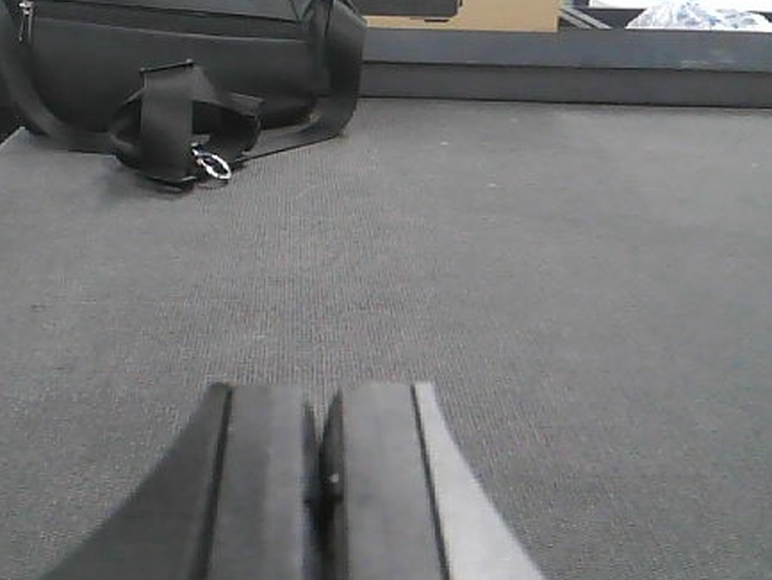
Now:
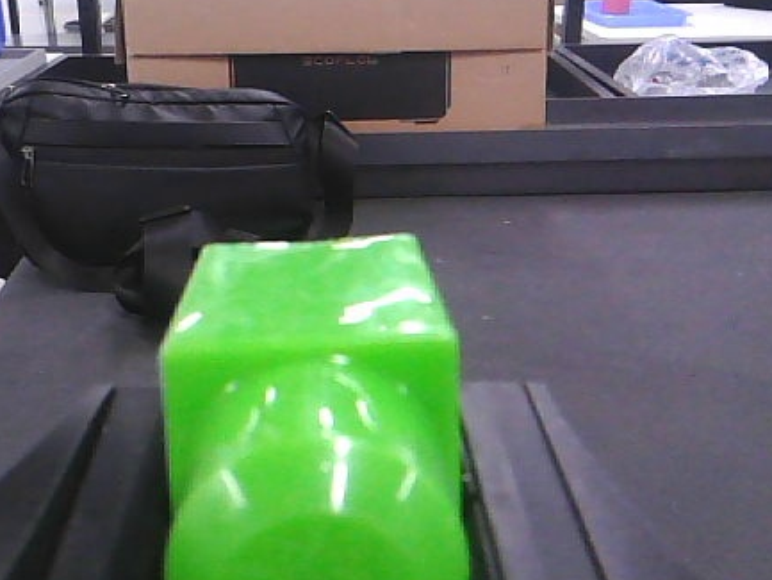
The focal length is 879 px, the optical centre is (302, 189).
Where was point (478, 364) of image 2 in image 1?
[481, 218]
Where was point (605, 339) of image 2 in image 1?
[615, 205]
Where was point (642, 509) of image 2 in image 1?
[654, 328]
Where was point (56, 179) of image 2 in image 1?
[54, 37]
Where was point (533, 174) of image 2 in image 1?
[543, 80]
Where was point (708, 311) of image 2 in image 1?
[721, 190]
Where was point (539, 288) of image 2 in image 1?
[547, 166]
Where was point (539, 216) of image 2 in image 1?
[547, 118]
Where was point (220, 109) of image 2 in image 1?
out of view
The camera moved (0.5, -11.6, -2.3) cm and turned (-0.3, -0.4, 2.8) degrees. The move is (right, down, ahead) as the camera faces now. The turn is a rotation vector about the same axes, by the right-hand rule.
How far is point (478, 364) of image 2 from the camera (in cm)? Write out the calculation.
In image 1: (481, 218)
Lens distortion: small
Corrected for the turn = (481, 218) rotated by (0.3, 0.4, -2.8) degrees = (488, 204)
Disparity in y = 204 - 364 = -160 px
Pixels from centre = 204 - 189 = 15 px
Depth = (focal length * move down - pixels from centre * move ahead) / disparity = (879 * (-11.6) - 15 * (-2.3)) / (-160) = (-10196.4 - (-34.5)) / (-160) = -10161.9 / (-160) = 63.5 cm
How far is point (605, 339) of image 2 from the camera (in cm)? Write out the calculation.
In image 1: (615, 205)
Lens distortion: small
Corrected for the turn = (615, 205) rotated by (0.3, 0.4, -2.8) degrees = (622, 185)
Disparity in y = 185 - 339 = -154 px
Pixels from centre = 185 - 189 = -4 px
Depth = (focal length * move down - pixels from centre * move ahead) / disparity = (879 * (-11.6) - (-4) * (-2.3)) / (-154) = (-10196.4 - 9.2) / (-154) = -10205.6 / (-154) = 66.3 cm
